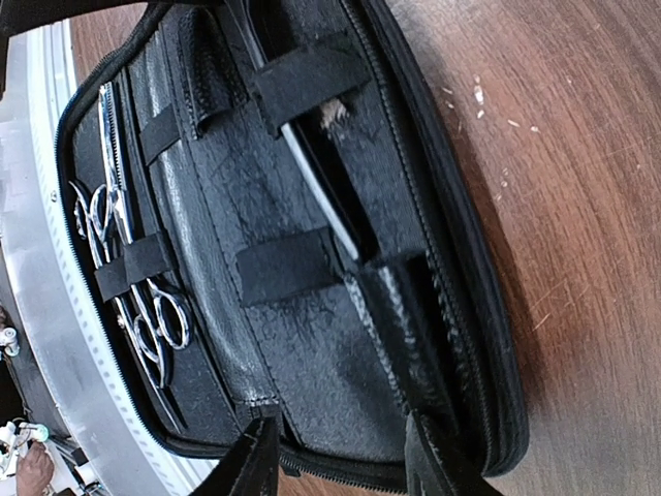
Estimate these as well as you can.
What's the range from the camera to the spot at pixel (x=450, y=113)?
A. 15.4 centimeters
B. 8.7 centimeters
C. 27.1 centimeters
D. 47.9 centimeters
B
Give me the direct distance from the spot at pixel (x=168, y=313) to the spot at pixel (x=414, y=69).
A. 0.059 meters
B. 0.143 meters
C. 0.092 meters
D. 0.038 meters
B
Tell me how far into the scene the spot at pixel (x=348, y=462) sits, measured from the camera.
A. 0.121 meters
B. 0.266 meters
A
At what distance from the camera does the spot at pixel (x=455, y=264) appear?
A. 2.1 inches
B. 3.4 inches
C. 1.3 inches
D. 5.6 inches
B
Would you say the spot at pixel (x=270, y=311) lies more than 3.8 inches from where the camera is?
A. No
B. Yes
B
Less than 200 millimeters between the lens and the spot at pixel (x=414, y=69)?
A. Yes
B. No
A
